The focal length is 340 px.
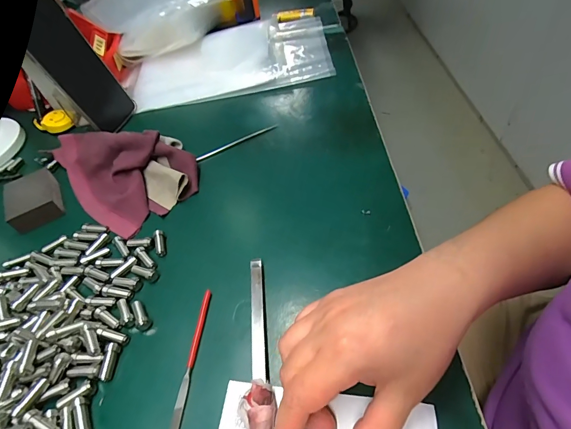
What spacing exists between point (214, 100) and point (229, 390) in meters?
0.376

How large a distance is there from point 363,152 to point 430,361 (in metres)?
0.252

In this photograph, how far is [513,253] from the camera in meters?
0.243

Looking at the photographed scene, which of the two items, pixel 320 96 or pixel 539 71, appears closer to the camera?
pixel 320 96

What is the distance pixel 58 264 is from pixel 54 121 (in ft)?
0.867

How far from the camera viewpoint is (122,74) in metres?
0.562

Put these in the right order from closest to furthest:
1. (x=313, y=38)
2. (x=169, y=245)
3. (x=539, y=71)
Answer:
(x=169, y=245)
(x=313, y=38)
(x=539, y=71)

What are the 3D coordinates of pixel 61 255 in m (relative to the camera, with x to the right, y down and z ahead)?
(-0.223, 0.041, 0.344)

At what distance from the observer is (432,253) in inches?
9.07

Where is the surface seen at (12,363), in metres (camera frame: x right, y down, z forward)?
(-0.203, 0.111, 0.257)

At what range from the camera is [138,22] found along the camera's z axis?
51.1 cm

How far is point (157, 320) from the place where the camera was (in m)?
0.298

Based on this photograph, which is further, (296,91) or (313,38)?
(313,38)

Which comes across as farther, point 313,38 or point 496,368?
point 313,38

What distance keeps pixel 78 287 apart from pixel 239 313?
0.519 feet

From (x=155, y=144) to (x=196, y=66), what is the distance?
19.8 centimetres

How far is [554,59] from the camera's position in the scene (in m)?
1.229

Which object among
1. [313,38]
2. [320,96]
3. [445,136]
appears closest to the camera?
[320,96]

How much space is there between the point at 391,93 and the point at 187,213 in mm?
1620

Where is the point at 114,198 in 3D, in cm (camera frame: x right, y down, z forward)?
(-19.1, -1.8, 38.5)

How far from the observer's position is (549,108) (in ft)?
4.273

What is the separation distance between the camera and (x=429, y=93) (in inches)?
68.09

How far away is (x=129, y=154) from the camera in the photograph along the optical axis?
396 millimetres
